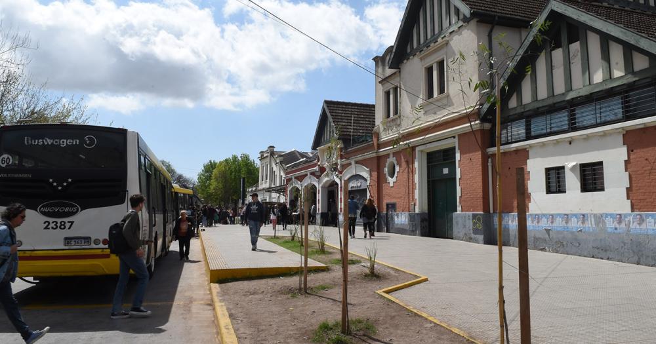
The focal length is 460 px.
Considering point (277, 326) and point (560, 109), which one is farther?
point (560, 109)

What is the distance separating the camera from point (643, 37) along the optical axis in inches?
392

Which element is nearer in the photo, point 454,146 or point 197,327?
point 197,327

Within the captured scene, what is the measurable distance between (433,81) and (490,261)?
910 centimetres

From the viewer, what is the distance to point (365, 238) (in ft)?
58.3

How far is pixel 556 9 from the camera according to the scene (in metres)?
12.2

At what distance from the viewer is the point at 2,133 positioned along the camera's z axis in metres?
7.45

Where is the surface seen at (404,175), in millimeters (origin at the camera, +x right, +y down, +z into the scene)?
(3316, 142, 19953)

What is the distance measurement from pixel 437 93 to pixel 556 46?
545 cm

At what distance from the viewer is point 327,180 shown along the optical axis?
94.3ft

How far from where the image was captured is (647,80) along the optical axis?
33.4ft

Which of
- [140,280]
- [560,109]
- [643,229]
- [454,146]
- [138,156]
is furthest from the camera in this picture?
[454,146]

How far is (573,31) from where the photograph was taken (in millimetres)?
12367

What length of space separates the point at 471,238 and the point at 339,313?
10.7 meters

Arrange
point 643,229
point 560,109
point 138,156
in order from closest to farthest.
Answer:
point 138,156 < point 643,229 < point 560,109

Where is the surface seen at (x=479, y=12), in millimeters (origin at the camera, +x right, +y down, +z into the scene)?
(5024, -5295, 15211)

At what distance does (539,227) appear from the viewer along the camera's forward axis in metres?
13.1

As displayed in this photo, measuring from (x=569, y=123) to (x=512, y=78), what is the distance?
2.39 meters

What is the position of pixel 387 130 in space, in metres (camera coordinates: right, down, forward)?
(2.75, -1.92, 21.33)

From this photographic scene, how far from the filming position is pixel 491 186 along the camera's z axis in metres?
15.2

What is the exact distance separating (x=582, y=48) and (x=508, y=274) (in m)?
6.85

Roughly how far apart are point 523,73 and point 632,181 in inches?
180

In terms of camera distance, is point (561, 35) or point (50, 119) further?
point (50, 119)
